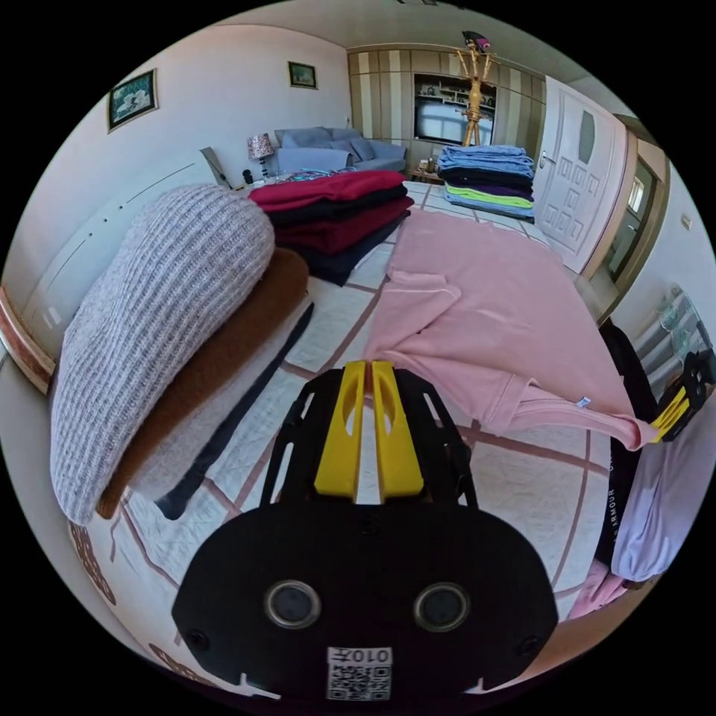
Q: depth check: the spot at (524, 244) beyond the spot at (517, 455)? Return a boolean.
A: True
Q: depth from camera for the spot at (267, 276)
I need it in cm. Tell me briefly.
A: It's about 28.0 centimetres away.
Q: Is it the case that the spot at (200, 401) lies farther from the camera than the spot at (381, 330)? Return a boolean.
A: False
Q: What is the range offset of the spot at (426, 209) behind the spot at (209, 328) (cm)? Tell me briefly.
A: by 55.6 centimetres
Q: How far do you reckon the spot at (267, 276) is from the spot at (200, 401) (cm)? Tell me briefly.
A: I get 19.8 centimetres.
